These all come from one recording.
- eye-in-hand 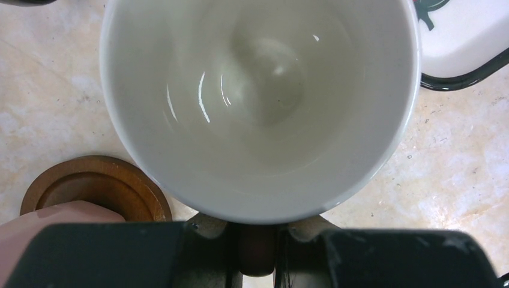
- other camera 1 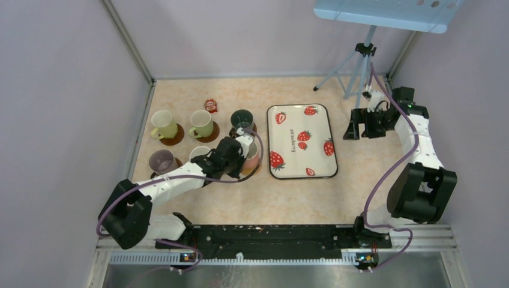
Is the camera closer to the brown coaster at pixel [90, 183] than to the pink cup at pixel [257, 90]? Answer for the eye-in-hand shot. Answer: nope
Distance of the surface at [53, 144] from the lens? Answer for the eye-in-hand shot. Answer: 19.0 centimetres
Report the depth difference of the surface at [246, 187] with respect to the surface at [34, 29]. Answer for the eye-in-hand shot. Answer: -9.6 centimetres
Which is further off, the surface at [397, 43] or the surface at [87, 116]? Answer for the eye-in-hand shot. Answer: the surface at [87, 116]
